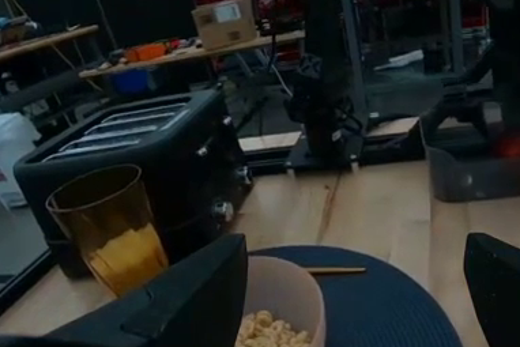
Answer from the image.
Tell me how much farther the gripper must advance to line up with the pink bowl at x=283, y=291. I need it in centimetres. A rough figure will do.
26 cm
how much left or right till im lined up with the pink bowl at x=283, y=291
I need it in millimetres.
Left 49 mm
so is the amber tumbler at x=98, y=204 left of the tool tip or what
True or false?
True
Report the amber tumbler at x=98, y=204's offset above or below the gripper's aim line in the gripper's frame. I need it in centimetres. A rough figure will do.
Down 11 cm
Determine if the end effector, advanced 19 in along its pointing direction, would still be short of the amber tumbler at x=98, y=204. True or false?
False
